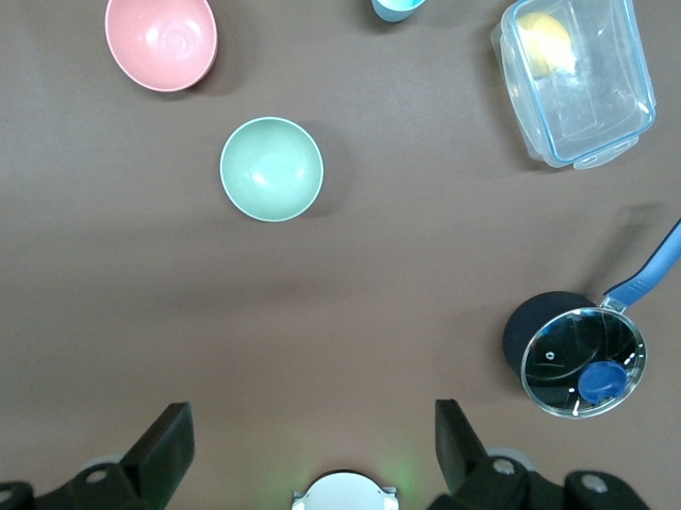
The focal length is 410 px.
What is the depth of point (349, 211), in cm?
60.3
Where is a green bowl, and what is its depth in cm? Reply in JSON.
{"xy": [270, 162], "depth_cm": 58.2}
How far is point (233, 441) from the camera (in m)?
0.708
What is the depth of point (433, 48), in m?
0.544
